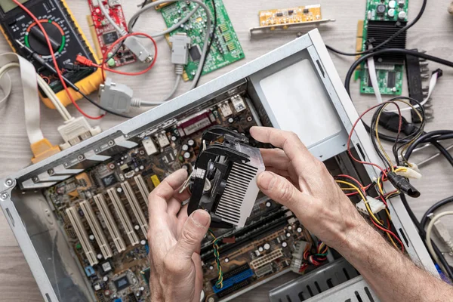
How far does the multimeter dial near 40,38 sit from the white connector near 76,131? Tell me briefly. Somewhere around 5.7 inches.
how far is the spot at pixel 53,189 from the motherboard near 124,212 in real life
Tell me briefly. Around 3.9 inches, point to point.
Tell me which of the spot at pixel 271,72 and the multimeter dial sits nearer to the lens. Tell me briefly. The spot at pixel 271,72, I think.
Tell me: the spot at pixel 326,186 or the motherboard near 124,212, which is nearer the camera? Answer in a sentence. The closer one is the spot at pixel 326,186.
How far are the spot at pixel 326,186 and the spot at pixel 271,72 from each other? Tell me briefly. Just about 6.1 inches.
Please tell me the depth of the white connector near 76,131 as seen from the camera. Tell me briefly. About 32.2 inches from the camera.
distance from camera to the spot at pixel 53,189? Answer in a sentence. It's 30.3 inches away.
